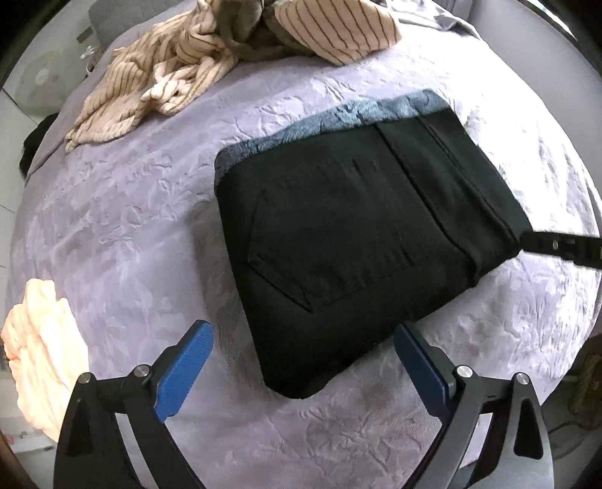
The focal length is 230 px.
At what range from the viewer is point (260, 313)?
0.156 m

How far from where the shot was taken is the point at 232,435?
16.9 cm

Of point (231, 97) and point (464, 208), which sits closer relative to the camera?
point (464, 208)

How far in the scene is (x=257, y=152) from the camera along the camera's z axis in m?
0.179

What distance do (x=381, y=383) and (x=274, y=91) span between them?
0.362 metres

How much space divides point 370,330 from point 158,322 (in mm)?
201

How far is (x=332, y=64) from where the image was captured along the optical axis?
276 mm

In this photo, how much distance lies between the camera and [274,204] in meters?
0.169

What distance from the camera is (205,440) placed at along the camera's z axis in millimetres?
167

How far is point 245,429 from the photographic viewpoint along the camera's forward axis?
0.558ft

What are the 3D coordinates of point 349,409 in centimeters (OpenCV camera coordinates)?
(4.1, 13.3, 16.7)

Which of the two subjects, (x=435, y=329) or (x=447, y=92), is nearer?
(x=435, y=329)

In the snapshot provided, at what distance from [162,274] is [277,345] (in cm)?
15.1

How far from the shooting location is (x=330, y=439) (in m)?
0.162

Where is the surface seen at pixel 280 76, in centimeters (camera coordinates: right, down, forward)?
(-3.3, -26.9, 27.0)

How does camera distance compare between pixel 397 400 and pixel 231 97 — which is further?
pixel 231 97

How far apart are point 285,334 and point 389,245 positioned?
0.095 metres

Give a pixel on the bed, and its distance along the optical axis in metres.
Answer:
[124,233], 0.229 metres

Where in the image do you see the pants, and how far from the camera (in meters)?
(361, 241), 0.159 meters
